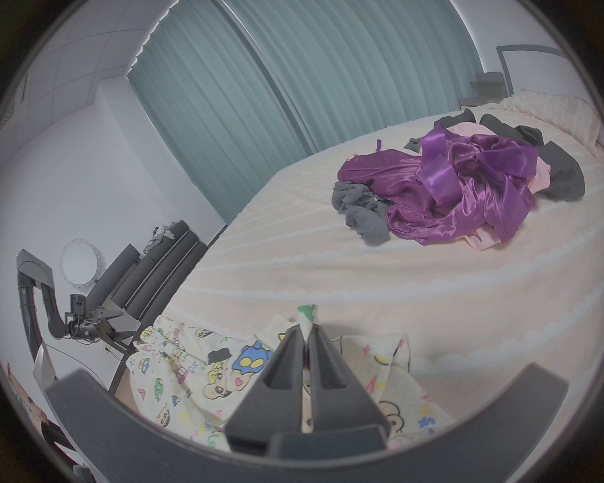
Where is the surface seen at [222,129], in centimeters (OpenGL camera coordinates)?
(-80.5, 115.1, -135.1)

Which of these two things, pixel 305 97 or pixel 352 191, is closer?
pixel 352 191

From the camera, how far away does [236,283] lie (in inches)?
12.69

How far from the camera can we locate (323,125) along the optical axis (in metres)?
1.177

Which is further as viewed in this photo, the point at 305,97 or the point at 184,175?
the point at 184,175

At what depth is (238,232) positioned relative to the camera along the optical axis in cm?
56.7

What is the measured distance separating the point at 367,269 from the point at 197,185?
2393 millimetres

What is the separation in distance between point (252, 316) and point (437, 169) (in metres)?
0.316

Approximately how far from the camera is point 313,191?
1.643 ft

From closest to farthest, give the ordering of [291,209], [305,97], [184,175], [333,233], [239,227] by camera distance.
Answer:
[333,233], [291,209], [239,227], [305,97], [184,175]

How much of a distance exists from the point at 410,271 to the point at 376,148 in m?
0.585

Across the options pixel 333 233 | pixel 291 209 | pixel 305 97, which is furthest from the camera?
pixel 305 97

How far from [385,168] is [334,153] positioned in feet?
2.158

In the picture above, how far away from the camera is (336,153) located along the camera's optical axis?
0.802 meters

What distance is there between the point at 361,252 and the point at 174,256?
1.983 meters

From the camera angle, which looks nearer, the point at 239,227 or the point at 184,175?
the point at 239,227

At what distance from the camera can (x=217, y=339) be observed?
216 millimetres

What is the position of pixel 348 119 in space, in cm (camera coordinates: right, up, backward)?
(38.1, 99.7, -110.6)

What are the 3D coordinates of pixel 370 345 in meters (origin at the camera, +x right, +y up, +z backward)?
(0.055, -0.083, -0.111)

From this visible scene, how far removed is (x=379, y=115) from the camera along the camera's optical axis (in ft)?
3.353

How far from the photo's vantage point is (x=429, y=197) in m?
0.175

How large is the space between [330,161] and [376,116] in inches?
33.32

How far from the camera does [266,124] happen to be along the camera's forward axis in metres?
1.280
